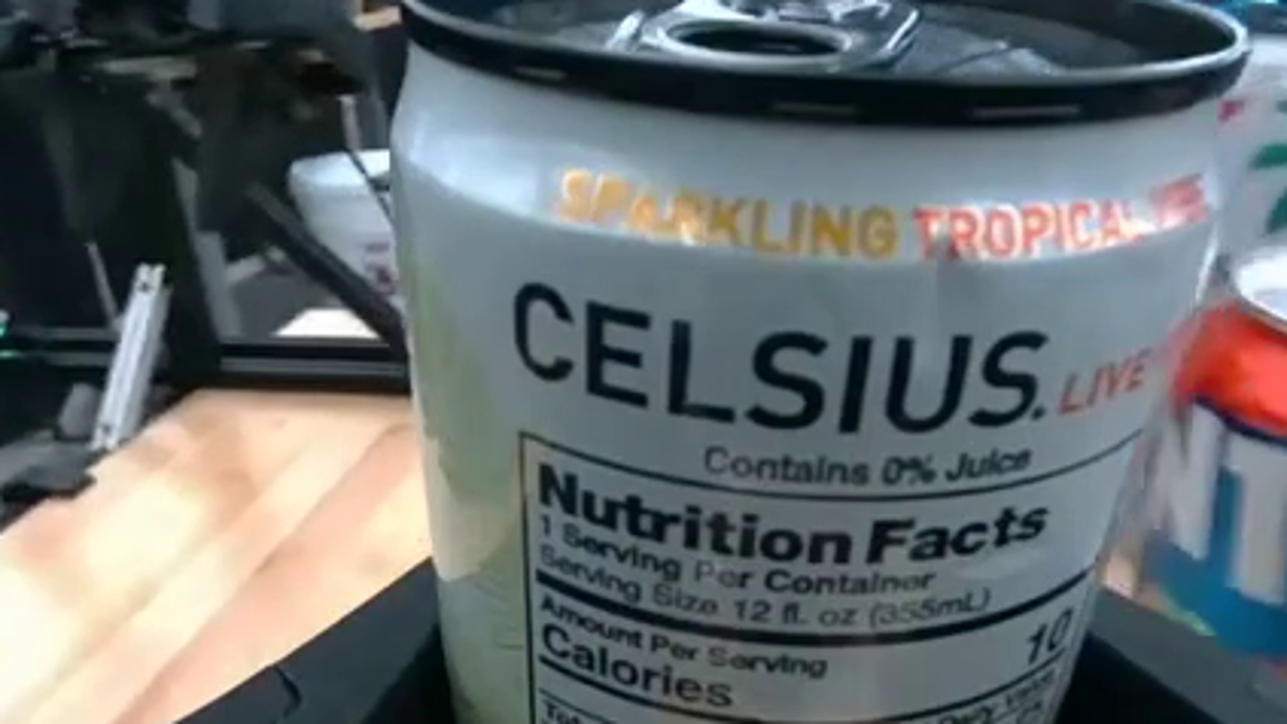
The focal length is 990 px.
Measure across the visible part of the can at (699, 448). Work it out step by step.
Real size ≈ 4.9 cm
Opposite edges: (427, 448), (1133, 448)
Size in pixels = 1133 − 427 = 706 px
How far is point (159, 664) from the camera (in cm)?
52.3
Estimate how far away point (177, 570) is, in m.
0.605
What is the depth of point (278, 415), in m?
0.809
